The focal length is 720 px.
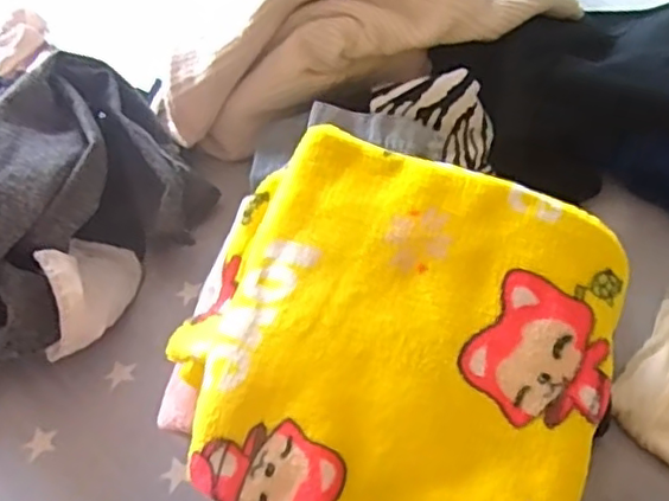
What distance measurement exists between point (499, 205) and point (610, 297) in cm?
10.5

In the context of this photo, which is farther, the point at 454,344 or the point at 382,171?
the point at 382,171

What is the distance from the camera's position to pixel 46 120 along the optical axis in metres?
0.759

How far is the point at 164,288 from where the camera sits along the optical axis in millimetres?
787

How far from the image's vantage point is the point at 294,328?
510 millimetres

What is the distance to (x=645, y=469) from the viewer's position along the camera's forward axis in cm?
59.6

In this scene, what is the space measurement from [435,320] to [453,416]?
6.7 centimetres

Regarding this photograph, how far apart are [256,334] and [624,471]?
33.8 centimetres

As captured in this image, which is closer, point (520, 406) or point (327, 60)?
point (520, 406)

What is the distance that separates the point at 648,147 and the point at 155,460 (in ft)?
1.894

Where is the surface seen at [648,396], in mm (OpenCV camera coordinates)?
(276, 128, 620)

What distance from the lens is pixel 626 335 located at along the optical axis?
684 millimetres

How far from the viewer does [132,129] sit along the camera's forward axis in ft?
2.593

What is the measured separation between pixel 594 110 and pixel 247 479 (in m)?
0.514

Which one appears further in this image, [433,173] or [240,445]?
[433,173]

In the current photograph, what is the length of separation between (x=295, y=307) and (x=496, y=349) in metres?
0.144

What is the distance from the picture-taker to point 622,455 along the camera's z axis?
609 mm

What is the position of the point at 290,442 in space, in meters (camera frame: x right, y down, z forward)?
(-0.029, 0.128, 0.481)

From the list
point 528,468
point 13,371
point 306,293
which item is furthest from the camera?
point 13,371

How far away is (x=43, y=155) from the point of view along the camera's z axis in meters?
0.716

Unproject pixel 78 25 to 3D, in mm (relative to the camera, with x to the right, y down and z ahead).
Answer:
(-552, -488, 1608)

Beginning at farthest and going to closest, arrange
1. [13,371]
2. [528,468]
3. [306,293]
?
[13,371], [306,293], [528,468]

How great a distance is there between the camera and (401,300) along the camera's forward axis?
508 mm
